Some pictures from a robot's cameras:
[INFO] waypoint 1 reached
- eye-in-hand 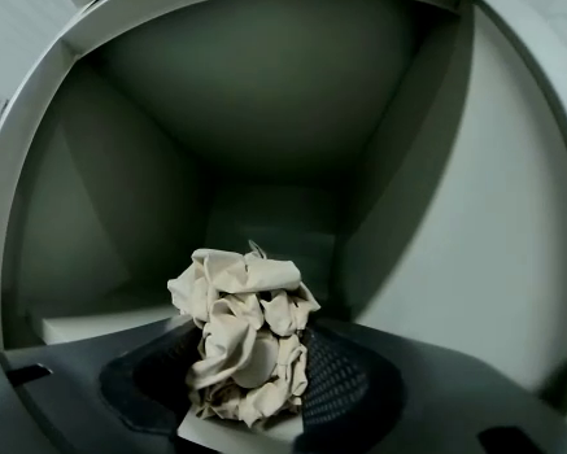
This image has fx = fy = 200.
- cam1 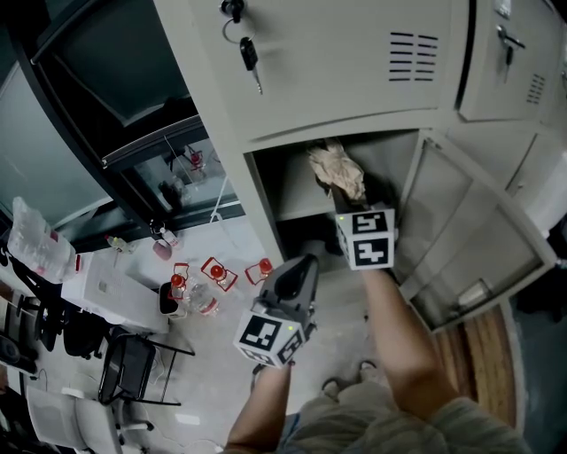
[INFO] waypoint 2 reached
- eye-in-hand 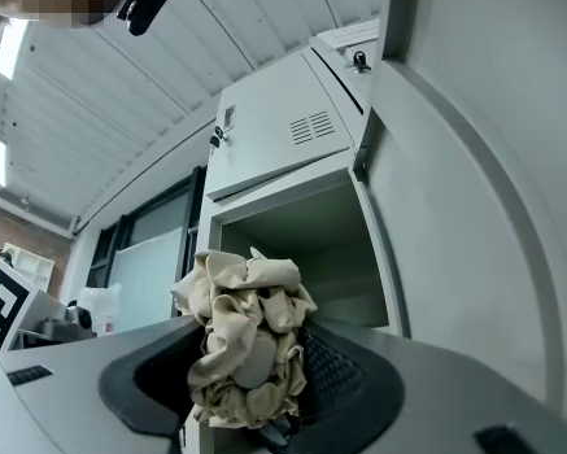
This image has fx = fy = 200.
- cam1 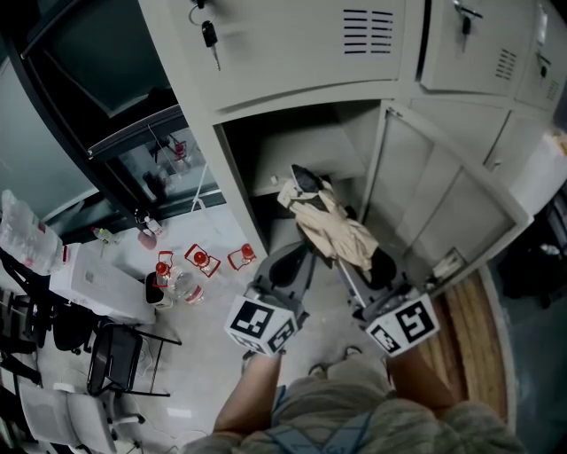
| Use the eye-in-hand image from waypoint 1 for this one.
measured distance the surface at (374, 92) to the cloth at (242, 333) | 19.5 cm |
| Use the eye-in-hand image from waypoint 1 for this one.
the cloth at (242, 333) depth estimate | 7.2 cm |
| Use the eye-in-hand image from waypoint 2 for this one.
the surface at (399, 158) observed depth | 14.5 cm |
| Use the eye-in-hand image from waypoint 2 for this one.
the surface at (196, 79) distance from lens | 130.4 cm |
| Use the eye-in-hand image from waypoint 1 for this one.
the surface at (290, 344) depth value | 8.2 cm |
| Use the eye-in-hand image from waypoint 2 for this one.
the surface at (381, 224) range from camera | 20.2 cm |
